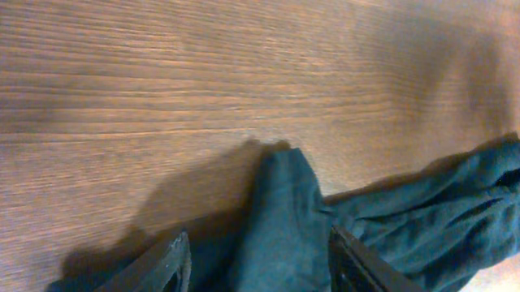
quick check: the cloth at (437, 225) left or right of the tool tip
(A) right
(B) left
(A)

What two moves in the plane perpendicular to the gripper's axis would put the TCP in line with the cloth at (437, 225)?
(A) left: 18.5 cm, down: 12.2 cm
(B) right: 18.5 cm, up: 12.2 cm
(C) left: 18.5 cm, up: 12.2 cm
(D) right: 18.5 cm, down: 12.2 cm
(D)

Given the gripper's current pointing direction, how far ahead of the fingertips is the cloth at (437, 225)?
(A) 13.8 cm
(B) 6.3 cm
(A)

